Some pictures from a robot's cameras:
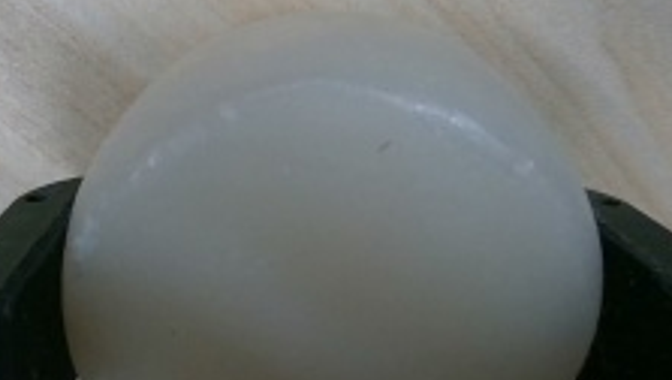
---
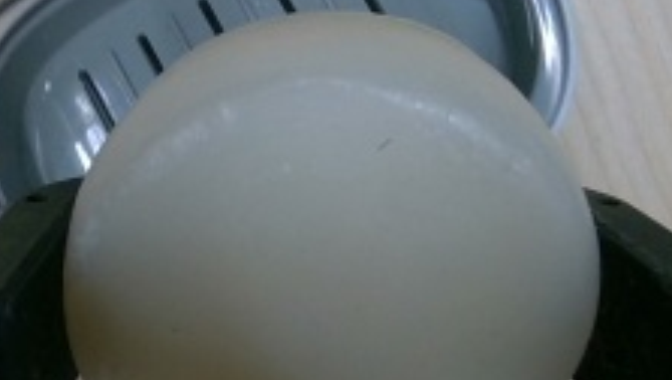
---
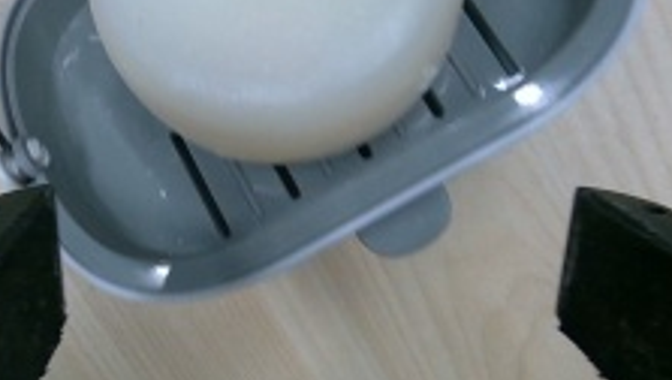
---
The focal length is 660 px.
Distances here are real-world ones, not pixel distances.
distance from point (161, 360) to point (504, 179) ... 4.4 in
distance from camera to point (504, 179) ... 7.5 in
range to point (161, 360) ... 7.5 in
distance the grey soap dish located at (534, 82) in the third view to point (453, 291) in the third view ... 2.5 in
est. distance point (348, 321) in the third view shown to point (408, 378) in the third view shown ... 1.1 in
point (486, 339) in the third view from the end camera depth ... 3.1 in
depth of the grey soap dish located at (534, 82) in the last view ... 6.8 in
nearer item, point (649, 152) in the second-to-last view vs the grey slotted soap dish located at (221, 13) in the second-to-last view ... the grey slotted soap dish located at (221, 13) in the second-to-last view
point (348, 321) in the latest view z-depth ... 7.7 in
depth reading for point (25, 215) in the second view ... 3.2 in
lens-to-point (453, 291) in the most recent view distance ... 7.8 in
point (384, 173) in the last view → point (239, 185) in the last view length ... 1.5 in
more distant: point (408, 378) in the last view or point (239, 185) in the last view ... point (408, 378) in the last view
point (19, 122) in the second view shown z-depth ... 6.7 in
